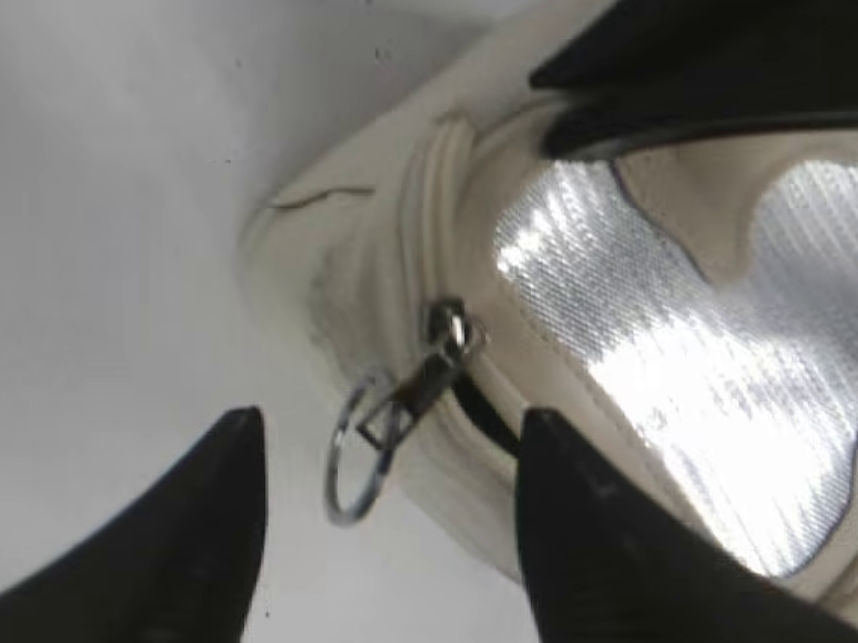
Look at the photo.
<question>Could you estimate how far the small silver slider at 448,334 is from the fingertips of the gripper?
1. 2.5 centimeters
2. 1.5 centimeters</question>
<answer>1. 2.5 centimeters</answer>
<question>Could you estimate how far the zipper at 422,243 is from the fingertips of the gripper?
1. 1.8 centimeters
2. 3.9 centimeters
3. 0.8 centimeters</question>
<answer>2. 3.9 centimeters</answer>
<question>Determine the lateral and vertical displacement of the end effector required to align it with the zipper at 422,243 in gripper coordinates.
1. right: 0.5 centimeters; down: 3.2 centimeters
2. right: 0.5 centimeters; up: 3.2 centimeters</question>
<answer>2. right: 0.5 centimeters; up: 3.2 centimeters</answer>
